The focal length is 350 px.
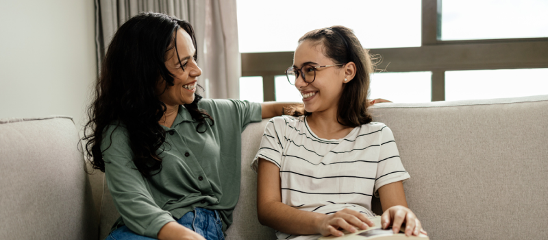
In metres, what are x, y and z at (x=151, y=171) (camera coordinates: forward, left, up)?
(1.08, 0.38, -0.16)

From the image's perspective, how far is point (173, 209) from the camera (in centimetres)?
108

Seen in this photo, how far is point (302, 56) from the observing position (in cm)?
120

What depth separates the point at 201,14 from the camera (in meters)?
2.36

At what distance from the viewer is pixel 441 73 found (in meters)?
2.50

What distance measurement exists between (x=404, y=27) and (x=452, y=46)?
36 cm

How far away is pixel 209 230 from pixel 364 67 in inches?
30.3

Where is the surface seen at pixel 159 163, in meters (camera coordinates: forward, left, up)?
(1.08, 0.35, -0.13)

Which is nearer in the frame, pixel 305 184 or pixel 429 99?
pixel 305 184

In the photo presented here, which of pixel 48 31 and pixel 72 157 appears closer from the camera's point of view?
pixel 72 157

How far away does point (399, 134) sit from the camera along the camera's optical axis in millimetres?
1319

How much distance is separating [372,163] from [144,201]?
27.1 inches

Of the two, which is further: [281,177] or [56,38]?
[56,38]

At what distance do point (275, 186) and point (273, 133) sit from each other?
0.62ft

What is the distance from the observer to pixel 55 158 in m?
1.10

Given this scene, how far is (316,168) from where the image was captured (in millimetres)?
1142

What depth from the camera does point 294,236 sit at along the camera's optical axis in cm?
106

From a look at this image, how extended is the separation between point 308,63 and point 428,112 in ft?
1.71

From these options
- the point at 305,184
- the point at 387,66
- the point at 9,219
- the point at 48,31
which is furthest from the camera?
the point at 387,66

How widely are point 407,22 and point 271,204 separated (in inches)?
80.6

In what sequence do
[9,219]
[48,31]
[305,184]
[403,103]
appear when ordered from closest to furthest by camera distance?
[9,219] → [305,184] → [403,103] → [48,31]

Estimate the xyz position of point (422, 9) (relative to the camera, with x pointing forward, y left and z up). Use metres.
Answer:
(2.48, -1.04, 0.77)

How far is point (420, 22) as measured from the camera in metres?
2.56
